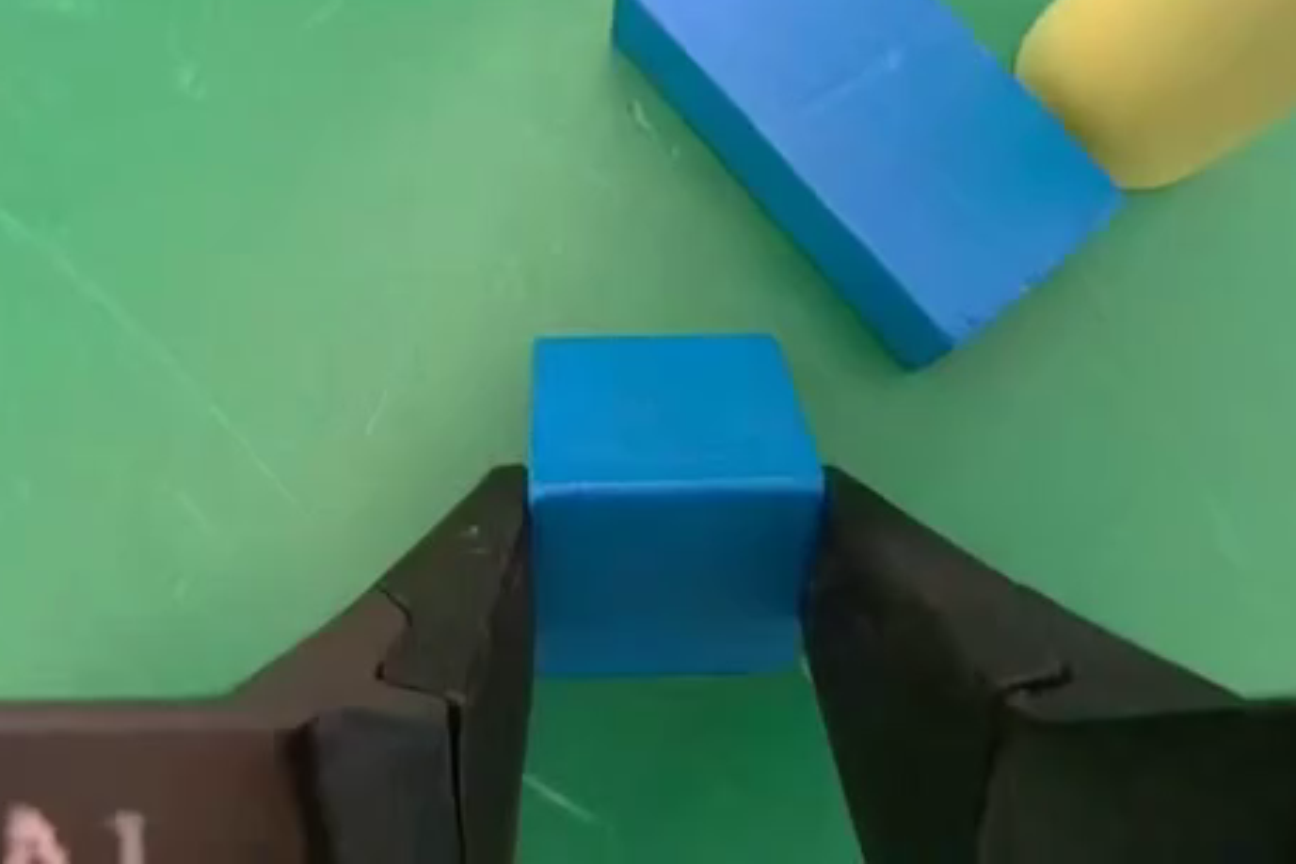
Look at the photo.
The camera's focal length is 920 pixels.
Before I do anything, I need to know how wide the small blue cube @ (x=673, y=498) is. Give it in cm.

about 3.0 cm

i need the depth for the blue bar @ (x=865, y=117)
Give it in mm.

about 107 mm

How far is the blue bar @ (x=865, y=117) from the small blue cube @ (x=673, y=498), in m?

about 0.050 m

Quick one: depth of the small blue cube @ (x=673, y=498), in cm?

about 9.6 cm

